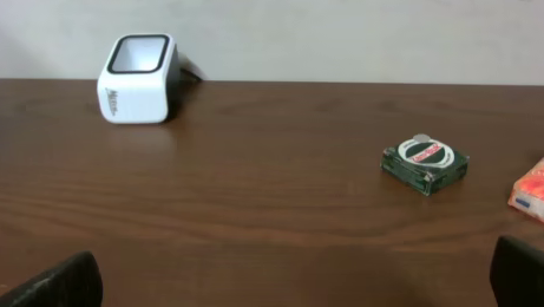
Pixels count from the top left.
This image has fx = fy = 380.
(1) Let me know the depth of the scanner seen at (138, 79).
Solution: ~48.4 cm
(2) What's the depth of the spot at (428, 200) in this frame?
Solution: ~36.6 cm
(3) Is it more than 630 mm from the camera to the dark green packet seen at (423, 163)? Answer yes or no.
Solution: no
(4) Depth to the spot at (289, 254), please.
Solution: ~31.8 cm
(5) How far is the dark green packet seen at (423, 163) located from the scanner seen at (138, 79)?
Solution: ~35.1 cm
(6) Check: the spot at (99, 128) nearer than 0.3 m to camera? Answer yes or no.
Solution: no
